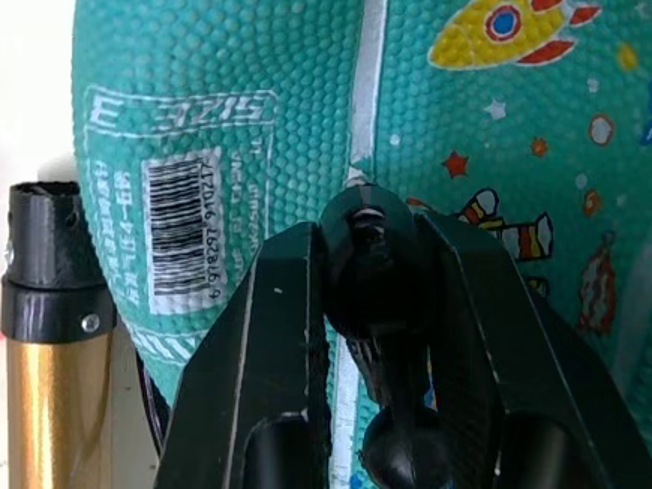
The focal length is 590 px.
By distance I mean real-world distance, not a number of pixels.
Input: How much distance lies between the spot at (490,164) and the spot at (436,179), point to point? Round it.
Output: 1 cm
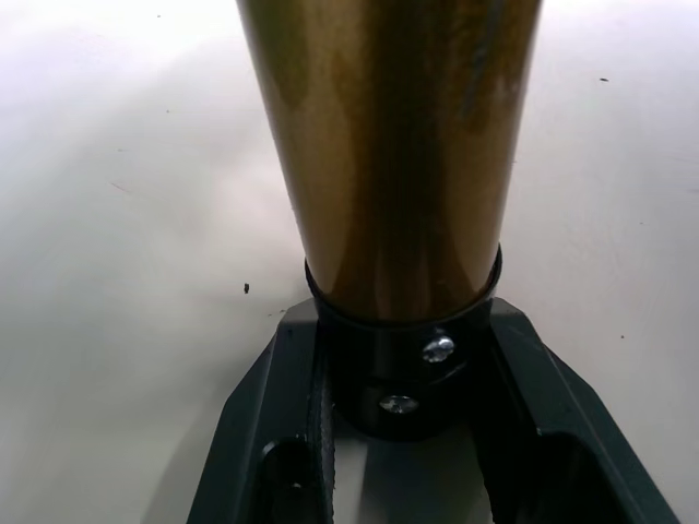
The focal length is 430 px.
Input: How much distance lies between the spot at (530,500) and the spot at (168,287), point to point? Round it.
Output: 9 cm
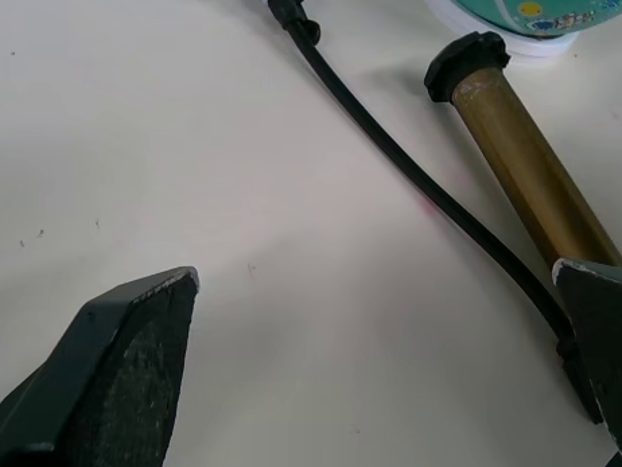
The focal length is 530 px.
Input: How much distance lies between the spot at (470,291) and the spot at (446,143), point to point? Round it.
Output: 8 cm
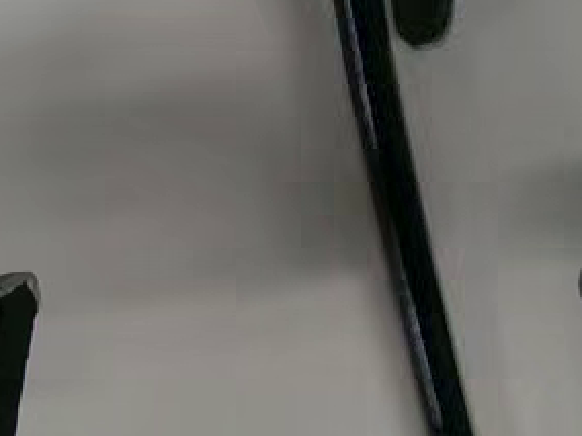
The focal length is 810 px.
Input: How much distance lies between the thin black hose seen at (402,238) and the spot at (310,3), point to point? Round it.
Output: 4 cm
